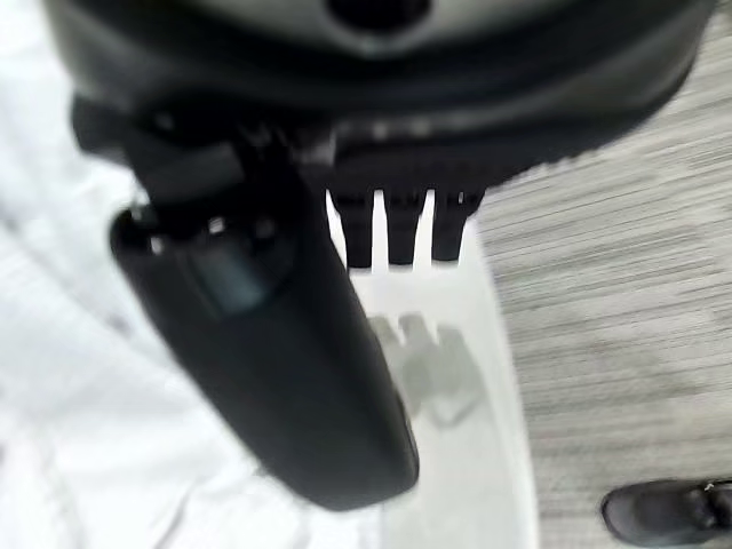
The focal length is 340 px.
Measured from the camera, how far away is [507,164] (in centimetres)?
7.0

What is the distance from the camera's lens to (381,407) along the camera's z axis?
80 mm

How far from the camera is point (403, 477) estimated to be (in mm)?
93

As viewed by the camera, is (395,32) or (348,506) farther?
(348,506)

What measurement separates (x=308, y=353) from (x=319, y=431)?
23 millimetres

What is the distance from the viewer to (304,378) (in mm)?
68

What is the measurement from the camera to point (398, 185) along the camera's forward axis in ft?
0.26

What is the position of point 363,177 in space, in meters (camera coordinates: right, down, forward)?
(0.000, -0.023, 0.074)

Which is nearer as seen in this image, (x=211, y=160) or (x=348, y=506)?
(x=211, y=160)

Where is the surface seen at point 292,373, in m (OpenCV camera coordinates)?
(-0.014, 0.017, 0.067)

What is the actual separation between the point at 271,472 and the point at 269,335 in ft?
0.15

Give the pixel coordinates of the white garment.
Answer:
(70, 436)

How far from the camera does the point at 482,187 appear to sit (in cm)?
8.6

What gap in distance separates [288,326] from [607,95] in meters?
0.07

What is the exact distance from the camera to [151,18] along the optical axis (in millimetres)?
46

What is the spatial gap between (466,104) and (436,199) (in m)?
0.05

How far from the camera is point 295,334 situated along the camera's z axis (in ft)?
0.20
